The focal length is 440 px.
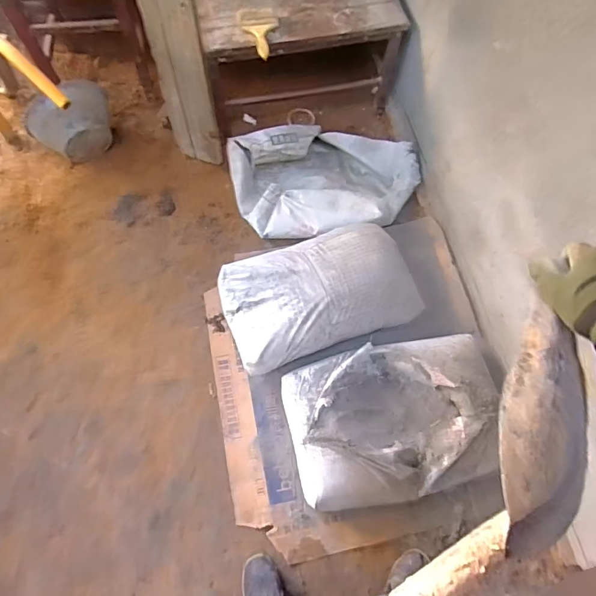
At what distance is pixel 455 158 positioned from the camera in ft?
5.022

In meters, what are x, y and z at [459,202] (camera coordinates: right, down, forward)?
(0.565, -0.336, 1.533)

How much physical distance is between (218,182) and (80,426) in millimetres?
1056

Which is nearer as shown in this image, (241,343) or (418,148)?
(241,343)

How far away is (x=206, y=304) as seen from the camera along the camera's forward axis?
1588mm

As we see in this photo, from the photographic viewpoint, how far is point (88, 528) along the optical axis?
1.305 meters

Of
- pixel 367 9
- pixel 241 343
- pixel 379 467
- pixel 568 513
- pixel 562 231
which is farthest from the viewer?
pixel 367 9

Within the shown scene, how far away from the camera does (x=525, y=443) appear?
39.3cm

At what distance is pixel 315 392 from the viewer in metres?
1.312

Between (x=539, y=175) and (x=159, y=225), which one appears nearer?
(x=539, y=175)

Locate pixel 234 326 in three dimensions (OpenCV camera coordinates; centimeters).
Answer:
(-21.4, 9.6, 147.4)

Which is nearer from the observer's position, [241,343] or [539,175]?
[539,175]

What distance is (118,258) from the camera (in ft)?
5.582

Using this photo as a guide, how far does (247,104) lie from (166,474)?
1571 mm

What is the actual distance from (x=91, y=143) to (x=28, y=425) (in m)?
1.110

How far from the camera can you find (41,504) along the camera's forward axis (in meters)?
1.336

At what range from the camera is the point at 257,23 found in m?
1.594

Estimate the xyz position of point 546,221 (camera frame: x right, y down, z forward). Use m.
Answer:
(0.643, -0.198, 1.132)

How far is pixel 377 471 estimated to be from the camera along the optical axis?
1274 millimetres

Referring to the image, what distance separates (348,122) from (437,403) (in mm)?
1415

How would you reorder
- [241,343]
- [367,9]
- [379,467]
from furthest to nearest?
1. [367,9]
2. [241,343]
3. [379,467]

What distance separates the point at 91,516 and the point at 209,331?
0.662 metres

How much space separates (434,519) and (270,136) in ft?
4.878
